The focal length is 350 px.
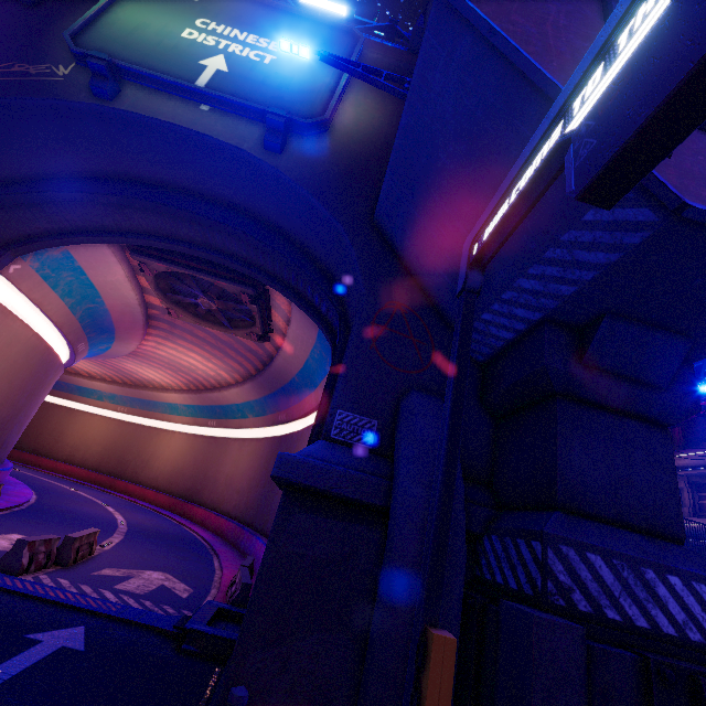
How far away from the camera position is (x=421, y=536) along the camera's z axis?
208 inches

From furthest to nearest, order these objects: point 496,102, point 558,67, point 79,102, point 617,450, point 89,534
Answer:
point 89,534, point 79,102, point 617,450, point 496,102, point 558,67

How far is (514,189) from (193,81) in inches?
417

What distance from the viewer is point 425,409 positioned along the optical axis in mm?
7410

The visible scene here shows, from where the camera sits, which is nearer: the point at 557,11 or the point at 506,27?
the point at 506,27

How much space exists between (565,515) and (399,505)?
8.06 feet

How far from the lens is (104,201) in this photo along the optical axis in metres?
12.2

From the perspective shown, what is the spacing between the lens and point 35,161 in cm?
1127

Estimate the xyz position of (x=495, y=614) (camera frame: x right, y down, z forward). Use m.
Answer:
(1.96, 3.59, 4.84)

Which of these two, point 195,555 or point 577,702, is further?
point 195,555

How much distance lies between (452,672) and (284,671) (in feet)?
12.6

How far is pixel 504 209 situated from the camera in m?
4.17

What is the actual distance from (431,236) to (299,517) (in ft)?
21.1

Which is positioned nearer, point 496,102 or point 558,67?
point 558,67

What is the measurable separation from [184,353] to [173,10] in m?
21.9

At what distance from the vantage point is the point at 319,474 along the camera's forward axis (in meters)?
6.34

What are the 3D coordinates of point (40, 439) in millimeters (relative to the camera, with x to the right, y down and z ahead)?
(-39064, 10817, 44094)

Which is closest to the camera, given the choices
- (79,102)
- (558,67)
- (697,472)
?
(558,67)

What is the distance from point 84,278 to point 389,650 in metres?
19.0

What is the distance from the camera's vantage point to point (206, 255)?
1420cm

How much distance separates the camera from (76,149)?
11219 mm

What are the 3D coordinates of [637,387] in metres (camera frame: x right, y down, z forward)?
(4.96, 0.61, 6.16)

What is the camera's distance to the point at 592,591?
4742 mm
